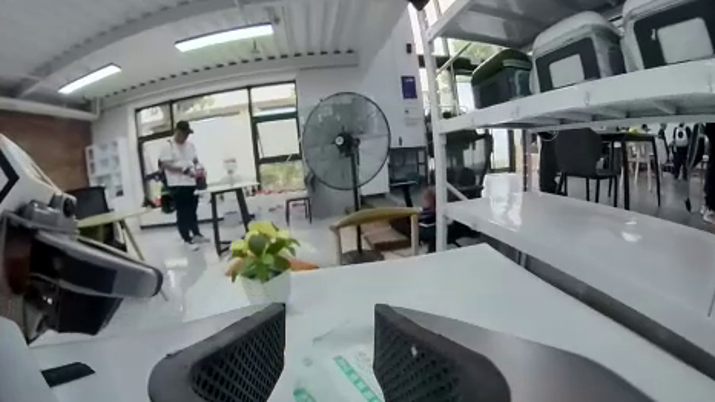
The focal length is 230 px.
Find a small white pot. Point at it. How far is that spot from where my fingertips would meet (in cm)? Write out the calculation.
Where the fingertips would meet: at (313, 302), depth ≈ 10.7 cm
Small white pot: at (275, 290), depth ≈ 36.8 cm
Forward = object depth − fingertip depth = 36.8 − 10.7 = 26.1 cm
Right of the fingertips ≈ -8.2 cm
Down from the fingertips ≈ 11.0 cm
Distance = √(forward² + right² + down²) = √(26.1² + (-8.2)² + 11.0²) = 29.5 cm
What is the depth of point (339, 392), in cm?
18.2
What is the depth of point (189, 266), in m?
2.402
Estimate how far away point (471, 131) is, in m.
1.436
